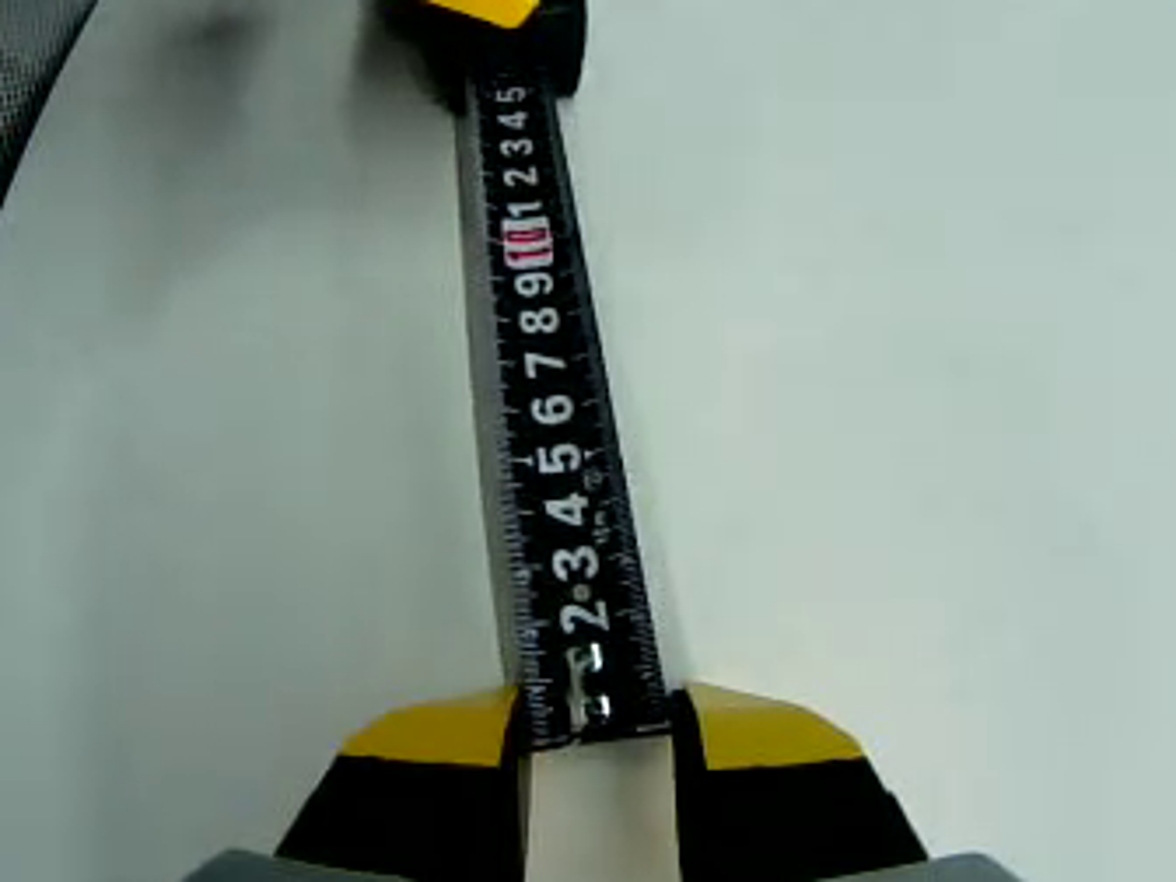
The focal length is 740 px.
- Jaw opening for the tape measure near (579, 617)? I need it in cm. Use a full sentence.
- The tape measure near (579, 617) is approximately 2.3 centimetres in width.
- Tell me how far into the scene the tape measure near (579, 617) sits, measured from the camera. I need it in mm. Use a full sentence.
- The tape measure near (579, 617) sits 120 millimetres from the camera.
